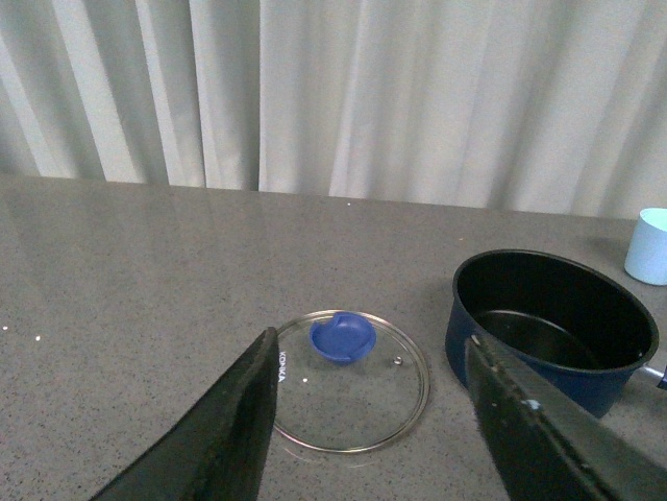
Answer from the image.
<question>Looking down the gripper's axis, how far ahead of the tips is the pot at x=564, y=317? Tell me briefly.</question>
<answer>Something like 27.7 centimeters.</answer>
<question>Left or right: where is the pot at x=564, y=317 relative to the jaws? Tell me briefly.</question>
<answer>Confirmed: right.</answer>
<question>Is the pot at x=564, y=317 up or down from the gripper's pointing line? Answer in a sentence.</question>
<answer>Shift down.</answer>
